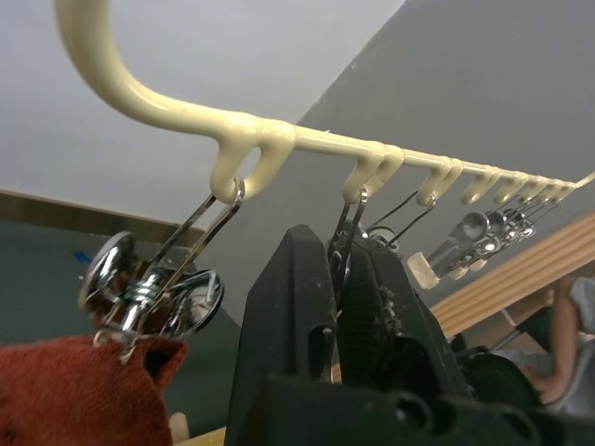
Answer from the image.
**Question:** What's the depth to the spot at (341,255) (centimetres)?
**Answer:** about 8.5 cm

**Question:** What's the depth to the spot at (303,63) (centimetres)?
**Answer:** about 84.9 cm

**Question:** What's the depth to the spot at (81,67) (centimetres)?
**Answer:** about 6.0 cm

